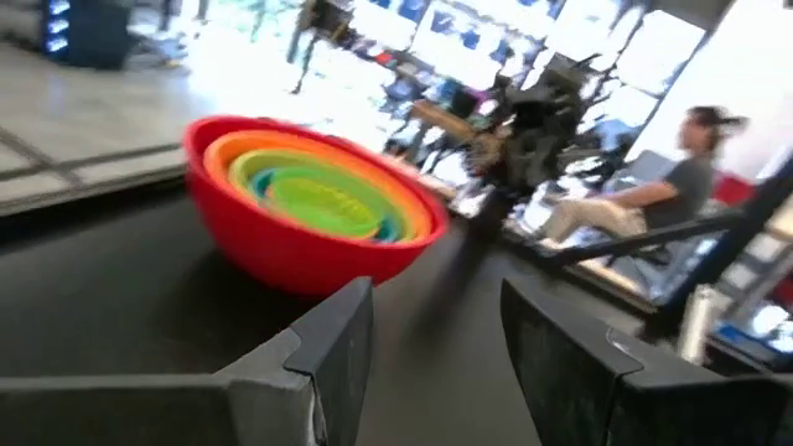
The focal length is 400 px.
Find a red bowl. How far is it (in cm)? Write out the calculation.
Position in the image: (301, 260)
Edges: (187, 176), (424, 248)
Size in the image = sqrt((424 - 187)^2 + (248 - 176)^2) = 248 px
Physical size ≈ 20.9 cm
Distance = focal length * physical size / size in the image = 400 * 20.9 / 248 = 33.7 cm
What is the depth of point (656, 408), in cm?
5.0
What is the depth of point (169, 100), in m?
3.26
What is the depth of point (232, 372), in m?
0.06
